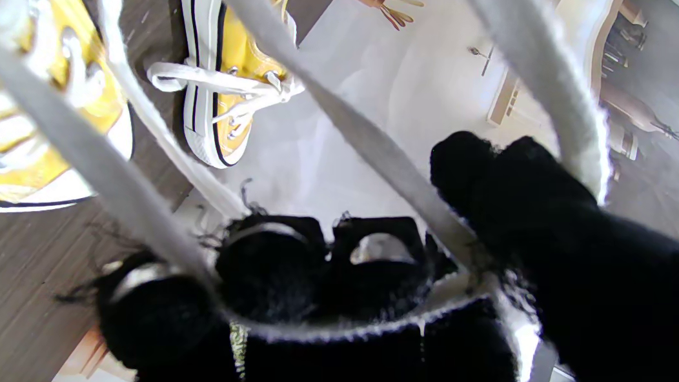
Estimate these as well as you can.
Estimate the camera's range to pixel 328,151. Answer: approximately 21.2 inches
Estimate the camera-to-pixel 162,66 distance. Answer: approximately 9.0 inches
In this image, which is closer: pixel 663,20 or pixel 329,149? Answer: pixel 329,149
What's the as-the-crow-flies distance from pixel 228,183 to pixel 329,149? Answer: approximately 6.2 inches
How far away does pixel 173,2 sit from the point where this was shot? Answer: approximately 8.4 inches
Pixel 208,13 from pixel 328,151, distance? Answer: approximately 13.0 inches
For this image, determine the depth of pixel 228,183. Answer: approximately 19.1 inches
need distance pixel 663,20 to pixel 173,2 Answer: approximately 44.6 inches
